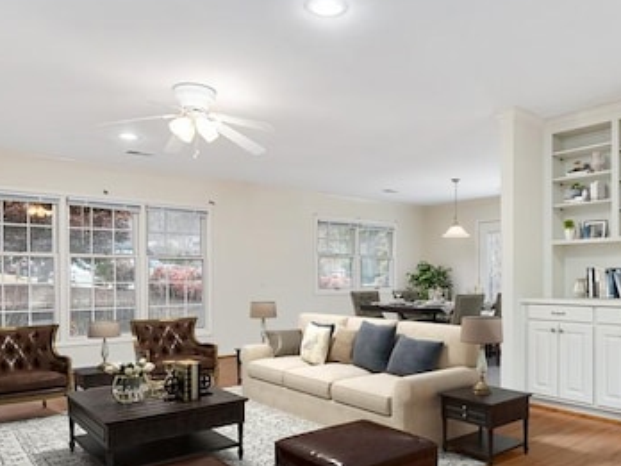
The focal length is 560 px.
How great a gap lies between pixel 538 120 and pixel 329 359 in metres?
2.89

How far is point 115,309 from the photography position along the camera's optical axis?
24.7 ft

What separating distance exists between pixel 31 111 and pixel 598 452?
17.3 ft

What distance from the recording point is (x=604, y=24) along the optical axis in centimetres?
313

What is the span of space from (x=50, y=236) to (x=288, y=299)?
335 centimetres

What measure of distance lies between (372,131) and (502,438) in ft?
10.5

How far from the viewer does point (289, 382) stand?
15.2 feet

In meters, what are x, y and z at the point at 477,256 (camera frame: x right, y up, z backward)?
(3.06, -0.42, -9.88)

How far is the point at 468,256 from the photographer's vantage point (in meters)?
10.0

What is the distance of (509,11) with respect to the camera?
120 inches

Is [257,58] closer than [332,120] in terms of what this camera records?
Yes

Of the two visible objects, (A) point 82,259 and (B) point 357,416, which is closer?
(B) point 357,416

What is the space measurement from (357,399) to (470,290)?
6593mm

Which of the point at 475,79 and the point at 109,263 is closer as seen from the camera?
the point at 475,79

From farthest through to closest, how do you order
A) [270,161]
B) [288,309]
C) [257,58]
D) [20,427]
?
1. [288,309]
2. [270,161]
3. [20,427]
4. [257,58]

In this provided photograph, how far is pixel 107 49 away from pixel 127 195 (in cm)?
403

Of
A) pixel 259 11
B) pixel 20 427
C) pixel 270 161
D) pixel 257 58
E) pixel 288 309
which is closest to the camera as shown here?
pixel 259 11

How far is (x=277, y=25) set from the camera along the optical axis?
3364mm

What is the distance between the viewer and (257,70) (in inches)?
161

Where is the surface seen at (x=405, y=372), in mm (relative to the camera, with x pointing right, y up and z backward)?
(729, -1060, -4106)

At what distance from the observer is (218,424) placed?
11.7 feet

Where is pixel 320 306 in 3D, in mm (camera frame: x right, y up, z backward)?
(189, -1227, -9251)

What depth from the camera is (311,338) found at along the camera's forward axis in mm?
5023
